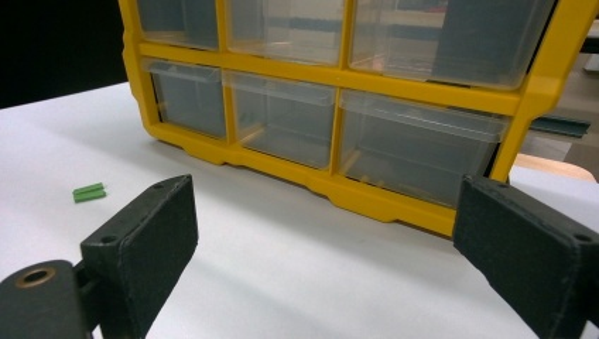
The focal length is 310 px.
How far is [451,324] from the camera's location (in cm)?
18.2

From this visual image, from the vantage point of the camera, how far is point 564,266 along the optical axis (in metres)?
0.062

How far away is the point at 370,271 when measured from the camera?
0.216 meters

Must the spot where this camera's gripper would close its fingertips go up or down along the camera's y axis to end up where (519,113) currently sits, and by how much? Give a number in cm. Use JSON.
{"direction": "up", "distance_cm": 4.0}

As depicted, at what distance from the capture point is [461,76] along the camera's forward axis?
20.1 centimetres

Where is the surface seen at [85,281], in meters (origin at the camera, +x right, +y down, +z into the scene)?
(-0.045, 0.024, 0.064)

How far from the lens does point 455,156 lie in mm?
226

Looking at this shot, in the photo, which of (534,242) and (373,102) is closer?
(534,242)

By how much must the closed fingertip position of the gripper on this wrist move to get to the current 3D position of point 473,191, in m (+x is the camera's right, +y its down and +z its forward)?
(0.041, 0.000, -0.025)

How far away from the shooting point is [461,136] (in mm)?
217

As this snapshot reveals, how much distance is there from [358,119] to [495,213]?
0.181 m

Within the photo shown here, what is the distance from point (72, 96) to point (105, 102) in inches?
3.08

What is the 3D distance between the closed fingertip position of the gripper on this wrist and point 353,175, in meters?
0.172

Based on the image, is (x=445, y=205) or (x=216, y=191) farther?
(x=216, y=191)

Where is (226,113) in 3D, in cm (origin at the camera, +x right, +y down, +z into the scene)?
(-7.4, -5.7, 31.5)

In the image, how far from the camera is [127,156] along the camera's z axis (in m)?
0.360

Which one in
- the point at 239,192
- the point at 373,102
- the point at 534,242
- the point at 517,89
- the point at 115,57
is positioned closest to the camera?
the point at 534,242

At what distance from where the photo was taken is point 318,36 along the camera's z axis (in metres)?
0.241

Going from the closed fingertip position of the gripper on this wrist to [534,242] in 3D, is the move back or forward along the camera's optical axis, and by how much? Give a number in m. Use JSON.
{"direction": "back", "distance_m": 0.044}

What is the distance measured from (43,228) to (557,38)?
0.378 metres

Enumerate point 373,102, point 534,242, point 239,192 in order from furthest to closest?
point 239,192 > point 373,102 > point 534,242

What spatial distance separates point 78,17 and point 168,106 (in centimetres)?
75.5

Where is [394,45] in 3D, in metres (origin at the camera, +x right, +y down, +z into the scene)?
(0.068, -0.087, 0.216)

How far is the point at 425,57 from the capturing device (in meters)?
0.209

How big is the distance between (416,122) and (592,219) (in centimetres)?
20.2

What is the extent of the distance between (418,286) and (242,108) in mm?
224

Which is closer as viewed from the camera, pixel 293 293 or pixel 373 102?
pixel 293 293
